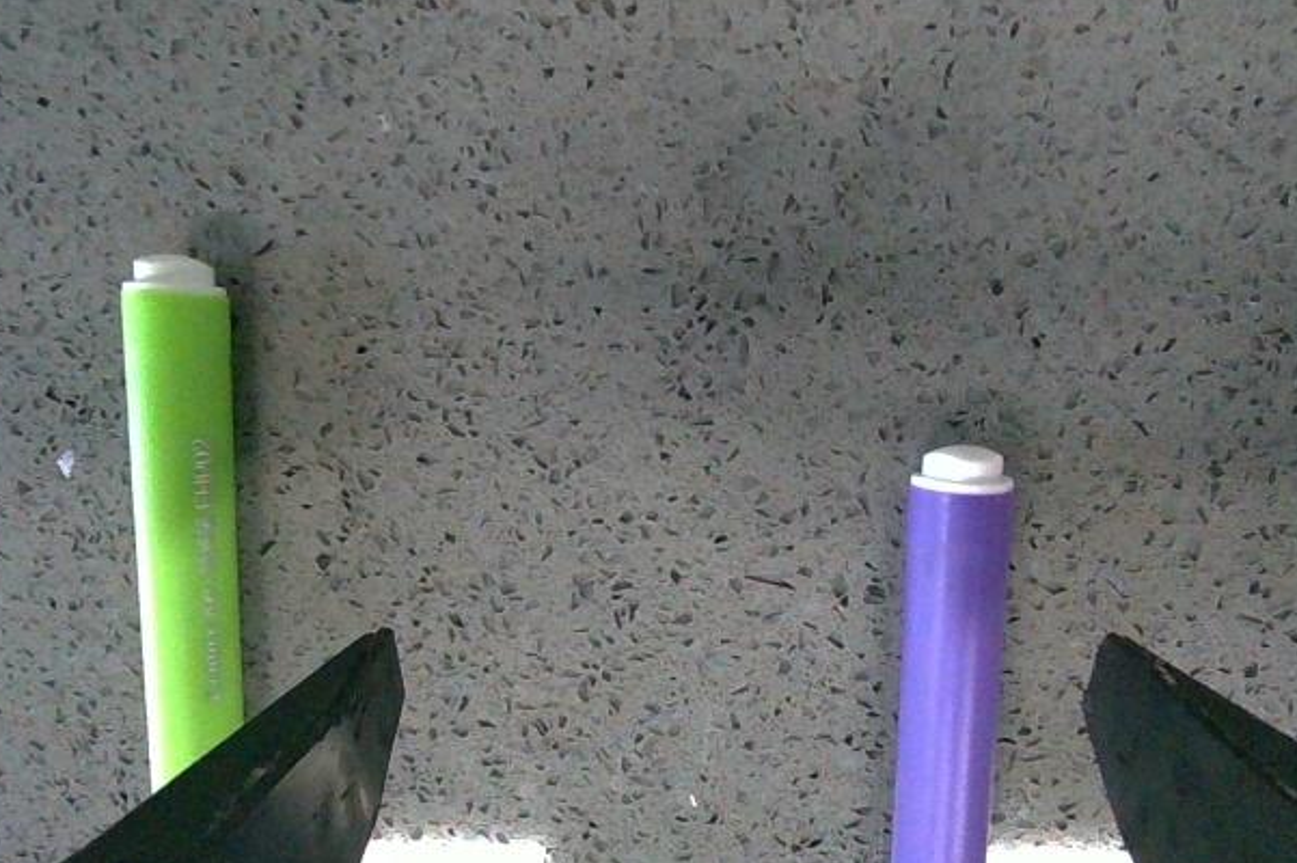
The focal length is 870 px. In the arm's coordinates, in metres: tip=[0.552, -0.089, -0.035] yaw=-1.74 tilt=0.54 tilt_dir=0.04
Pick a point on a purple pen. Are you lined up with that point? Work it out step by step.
Purple pen: at (963, 490)
Spot straight below the gripper: (740, 618)
Gap right in the picture: about 0.033 m
Gap up in the picture: about 0.022 m
Picture right, in the arm's axes = (cos(yaw), sin(yaw)) = (cos(-1.74), sin(-1.74)) = (-0.168, -0.986)
Picture up, in the arm's axes = (-sin(yaw), cos(yaw)) = (0.986, -0.168)
Move = gap right * picture right + gap up * picture up = 0.033 * (-0.168, -0.986) + 0.022 * (0.986, -0.168) = (0.016, -0.036) m
Target = tip + move = (0.552, -0.089) + (0.016, -0.036) = (0.568, -0.125) m
Distance to move = sqrt(0.016^2 + (-0.036)^2) = 0.039 m
Lined up (within 0.02 m)? 0.039 >= 0.02, so no
